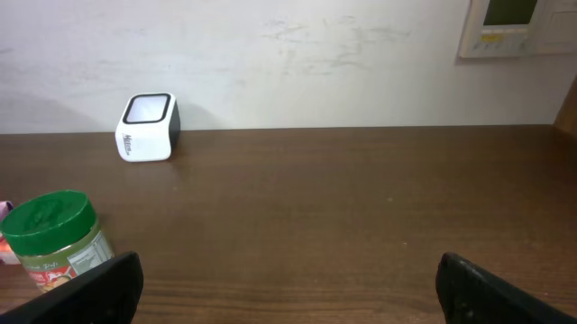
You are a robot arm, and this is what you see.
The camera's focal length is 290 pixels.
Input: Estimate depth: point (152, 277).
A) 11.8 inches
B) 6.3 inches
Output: A
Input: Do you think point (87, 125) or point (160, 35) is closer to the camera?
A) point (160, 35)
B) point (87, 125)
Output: A
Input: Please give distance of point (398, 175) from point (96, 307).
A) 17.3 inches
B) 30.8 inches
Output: A
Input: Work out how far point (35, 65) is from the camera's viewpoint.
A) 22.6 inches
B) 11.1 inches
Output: A
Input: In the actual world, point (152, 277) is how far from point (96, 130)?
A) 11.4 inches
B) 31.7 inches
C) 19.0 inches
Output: C
